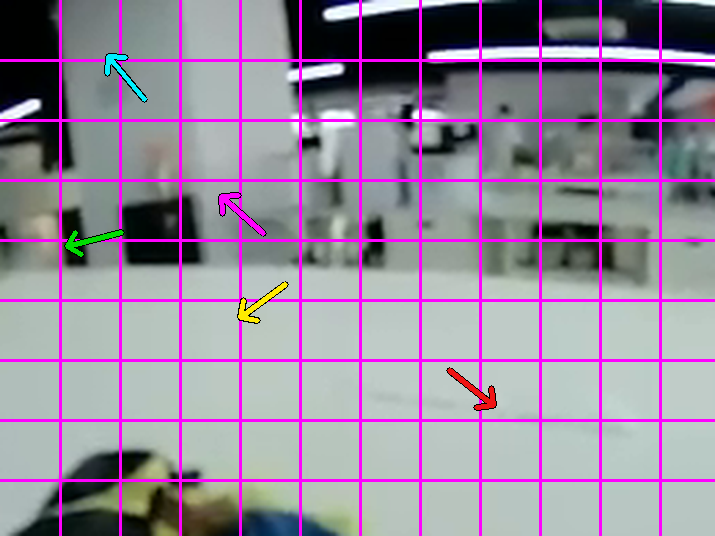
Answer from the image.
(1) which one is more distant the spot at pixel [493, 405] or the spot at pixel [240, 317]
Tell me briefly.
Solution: The spot at pixel [240, 317], by depth.
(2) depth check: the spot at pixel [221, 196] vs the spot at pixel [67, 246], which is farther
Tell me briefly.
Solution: The spot at pixel [67, 246], by depth.
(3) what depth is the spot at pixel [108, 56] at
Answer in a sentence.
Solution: It's about 297.4 cm away.
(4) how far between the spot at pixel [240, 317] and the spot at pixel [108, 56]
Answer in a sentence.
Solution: The distance is about 270.1 cm.
